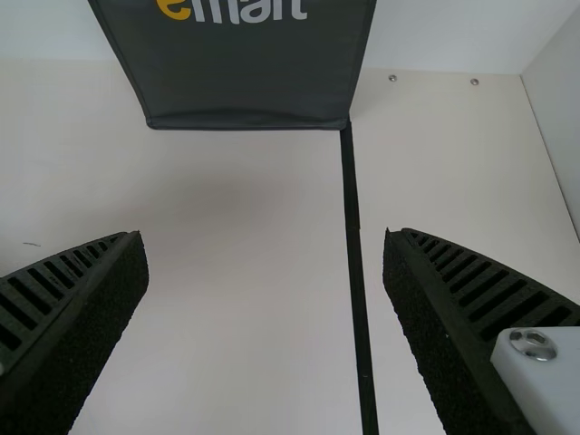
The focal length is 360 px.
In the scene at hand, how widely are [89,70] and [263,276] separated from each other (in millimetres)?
442

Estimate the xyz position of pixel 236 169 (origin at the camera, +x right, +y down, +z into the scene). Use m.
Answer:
(-0.077, -0.068, 0.501)

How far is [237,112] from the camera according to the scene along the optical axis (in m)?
0.50

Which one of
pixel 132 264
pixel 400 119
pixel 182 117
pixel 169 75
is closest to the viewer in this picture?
pixel 132 264

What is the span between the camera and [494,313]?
75 mm

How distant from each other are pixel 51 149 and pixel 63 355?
53.6 cm

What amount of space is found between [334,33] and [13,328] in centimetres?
39.7

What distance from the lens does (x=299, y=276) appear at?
0.44 metres

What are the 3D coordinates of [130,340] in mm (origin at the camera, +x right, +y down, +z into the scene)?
(-181, 139, 400)

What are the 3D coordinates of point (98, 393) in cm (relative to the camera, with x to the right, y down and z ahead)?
(-20.6, 18.9, 37.6)

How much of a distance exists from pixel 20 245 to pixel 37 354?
0.47 m

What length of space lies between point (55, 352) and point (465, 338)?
0.08 m

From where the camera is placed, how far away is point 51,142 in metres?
0.51

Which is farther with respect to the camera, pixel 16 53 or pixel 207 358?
pixel 16 53

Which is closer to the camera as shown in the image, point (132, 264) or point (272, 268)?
point (132, 264)

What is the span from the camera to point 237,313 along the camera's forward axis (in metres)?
0.42

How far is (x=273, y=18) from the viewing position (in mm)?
360

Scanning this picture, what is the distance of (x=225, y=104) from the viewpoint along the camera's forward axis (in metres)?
0.48

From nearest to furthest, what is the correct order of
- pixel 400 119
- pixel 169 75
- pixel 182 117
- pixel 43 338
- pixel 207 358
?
1. pixel 43 338
2. pixel 207 358
3. pixel 169 75
4. pixel 182 117
5. pixel 400 119

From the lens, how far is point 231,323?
1.356 ft

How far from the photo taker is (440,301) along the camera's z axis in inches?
3.18

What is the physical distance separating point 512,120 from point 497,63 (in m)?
0.10

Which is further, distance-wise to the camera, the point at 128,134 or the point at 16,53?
the point at 16,53
